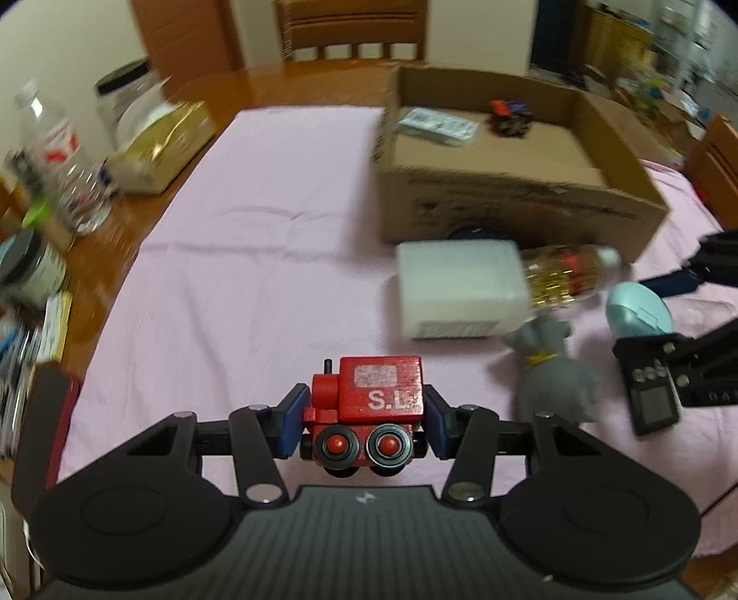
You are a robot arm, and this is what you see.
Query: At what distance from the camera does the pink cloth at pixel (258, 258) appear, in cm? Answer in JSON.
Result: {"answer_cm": 28.5}
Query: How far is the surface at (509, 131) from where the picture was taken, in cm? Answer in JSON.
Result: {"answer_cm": 34.4}
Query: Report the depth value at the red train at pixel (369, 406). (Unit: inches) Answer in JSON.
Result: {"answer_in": 5.3}
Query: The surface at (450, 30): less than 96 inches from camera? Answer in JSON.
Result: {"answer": true}
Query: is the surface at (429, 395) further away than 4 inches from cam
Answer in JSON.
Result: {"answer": true}
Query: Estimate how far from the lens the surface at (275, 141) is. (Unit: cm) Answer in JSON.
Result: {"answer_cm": 38.5}
